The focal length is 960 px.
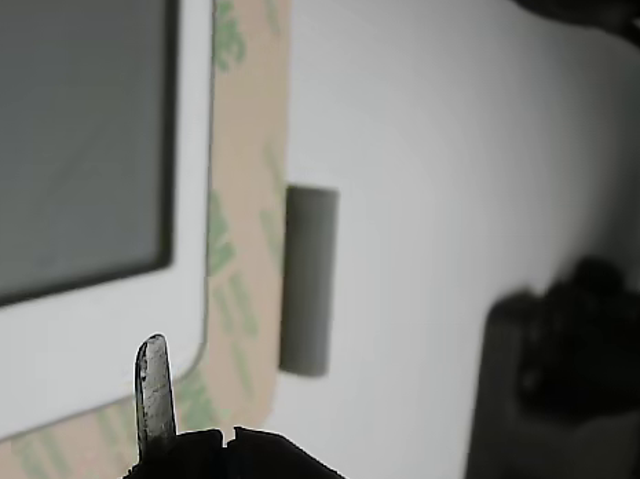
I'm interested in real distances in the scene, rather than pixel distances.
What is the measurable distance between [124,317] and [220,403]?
0.046 metres

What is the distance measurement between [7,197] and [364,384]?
19.8cm

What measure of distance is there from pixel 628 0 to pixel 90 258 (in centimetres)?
20.4

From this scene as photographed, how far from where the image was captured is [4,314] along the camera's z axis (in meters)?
0.206

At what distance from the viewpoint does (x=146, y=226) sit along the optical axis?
0.240 metres

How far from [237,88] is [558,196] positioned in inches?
10.86

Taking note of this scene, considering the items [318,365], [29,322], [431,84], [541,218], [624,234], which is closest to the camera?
[29,322]

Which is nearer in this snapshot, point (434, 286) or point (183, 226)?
point (183, 226)

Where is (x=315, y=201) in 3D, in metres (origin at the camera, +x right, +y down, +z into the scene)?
(-0.001, -0.011, 0.274)

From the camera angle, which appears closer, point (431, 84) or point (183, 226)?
point (183, 226)

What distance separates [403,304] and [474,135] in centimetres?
8.0

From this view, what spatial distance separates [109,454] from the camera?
0.754 ft

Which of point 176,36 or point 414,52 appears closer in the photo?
point 176,36

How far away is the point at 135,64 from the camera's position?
0.234 m

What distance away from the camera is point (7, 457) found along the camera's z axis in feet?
0.668

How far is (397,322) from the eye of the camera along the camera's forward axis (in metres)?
0.381

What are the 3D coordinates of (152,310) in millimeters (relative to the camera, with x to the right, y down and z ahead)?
(-43, 18, 239)

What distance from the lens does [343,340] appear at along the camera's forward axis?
35.4 cm

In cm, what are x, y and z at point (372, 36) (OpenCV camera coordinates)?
(1.8, -7.1, 32.6)

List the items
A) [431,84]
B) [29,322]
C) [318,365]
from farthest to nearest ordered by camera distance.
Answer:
[431,84] > [318,365] > [29,322]

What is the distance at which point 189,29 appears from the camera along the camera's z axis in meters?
0.246

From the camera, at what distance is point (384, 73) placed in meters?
0.335

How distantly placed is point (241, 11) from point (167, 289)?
8.1cm
